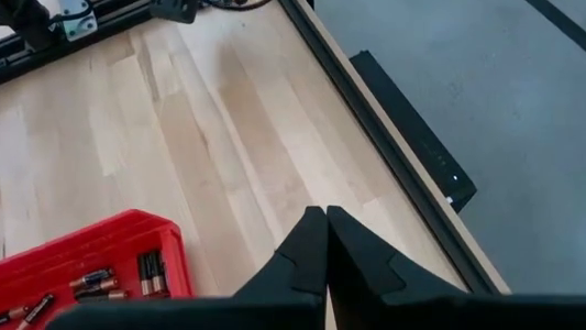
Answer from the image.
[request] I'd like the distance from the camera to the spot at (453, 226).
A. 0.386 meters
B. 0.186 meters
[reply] A. 0.386 meters
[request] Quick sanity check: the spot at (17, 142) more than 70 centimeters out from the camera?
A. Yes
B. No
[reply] B. No
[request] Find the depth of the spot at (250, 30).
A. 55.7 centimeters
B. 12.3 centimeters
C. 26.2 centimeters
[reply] A. 55.7 centimeters
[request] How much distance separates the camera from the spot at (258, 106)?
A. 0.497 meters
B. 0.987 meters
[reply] A. 0.497 meters
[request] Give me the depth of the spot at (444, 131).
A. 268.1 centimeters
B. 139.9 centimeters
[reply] B. 139.9 centimeters
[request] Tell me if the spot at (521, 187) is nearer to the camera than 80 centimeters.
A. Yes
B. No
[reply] B. No
